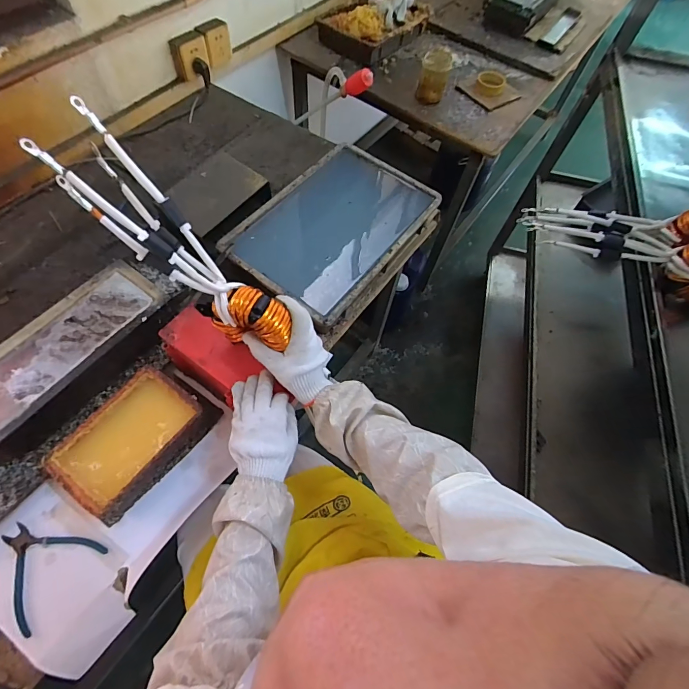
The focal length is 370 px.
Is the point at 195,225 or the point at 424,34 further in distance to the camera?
the point at 424,34

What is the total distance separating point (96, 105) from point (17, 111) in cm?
17.7

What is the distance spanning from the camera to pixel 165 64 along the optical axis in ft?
3.258

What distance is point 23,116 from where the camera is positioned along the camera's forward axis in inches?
31.64

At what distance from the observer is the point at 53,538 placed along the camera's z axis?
554 millimetres

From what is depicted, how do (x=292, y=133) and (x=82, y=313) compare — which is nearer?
(x=82, y=313)

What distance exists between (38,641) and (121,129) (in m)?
1.094

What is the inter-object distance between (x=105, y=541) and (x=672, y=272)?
998mm

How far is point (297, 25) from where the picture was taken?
49.52 inches

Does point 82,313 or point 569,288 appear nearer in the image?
point 82,313

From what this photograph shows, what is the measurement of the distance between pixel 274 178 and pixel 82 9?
1.658 feet

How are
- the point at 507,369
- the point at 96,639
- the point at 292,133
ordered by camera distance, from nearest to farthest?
the point at 96,639
the point at 292,133
the point at 507,369

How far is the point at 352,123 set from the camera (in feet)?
6.330

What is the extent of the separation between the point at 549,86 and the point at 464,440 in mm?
1268

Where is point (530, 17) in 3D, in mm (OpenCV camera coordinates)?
(640, -1129, 1281)

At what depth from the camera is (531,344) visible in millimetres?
1043

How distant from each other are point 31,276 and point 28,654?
0.646 m

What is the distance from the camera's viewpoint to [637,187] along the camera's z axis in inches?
30.06

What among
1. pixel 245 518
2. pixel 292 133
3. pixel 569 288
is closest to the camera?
pixel 245 518

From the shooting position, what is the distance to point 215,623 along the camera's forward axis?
373 millimetres

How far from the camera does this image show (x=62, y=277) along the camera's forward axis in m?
0.765

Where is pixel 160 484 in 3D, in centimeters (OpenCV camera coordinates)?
(-29.6, 22.6, 59.7)

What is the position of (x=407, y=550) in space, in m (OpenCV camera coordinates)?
(0.093, 0.305, 0.551)
